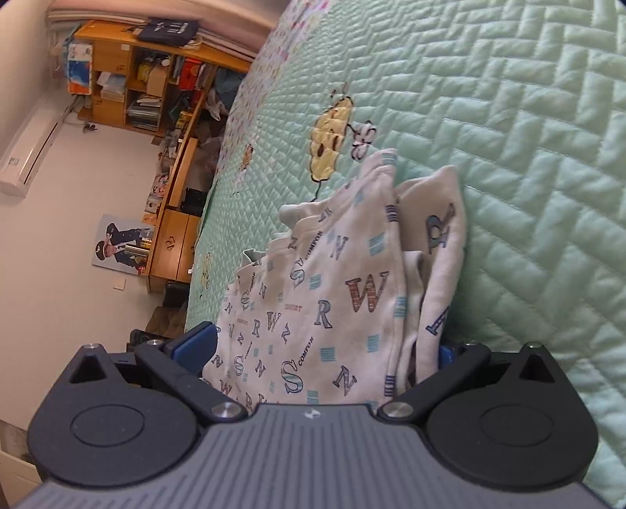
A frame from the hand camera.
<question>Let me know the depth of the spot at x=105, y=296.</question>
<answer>1.664 meters.</answer>
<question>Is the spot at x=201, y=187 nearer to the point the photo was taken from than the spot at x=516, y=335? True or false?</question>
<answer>False.</answer>
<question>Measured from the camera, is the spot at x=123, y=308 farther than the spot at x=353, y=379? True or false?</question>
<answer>True.</answer>
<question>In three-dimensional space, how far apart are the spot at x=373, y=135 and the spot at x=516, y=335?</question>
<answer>0.169 meters.</answer>
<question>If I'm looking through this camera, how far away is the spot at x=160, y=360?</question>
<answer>0.077 meters.</answer>
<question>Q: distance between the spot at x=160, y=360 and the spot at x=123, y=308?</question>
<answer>2.112 meters.</answer>
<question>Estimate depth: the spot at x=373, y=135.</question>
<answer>0.203 meters.</answer>
